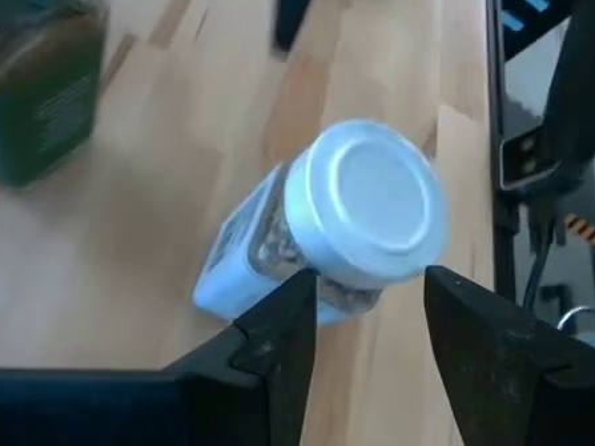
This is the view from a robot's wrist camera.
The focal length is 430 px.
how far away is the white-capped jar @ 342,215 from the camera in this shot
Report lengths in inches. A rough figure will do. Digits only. 4
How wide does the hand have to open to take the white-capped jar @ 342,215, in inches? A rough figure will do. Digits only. 2
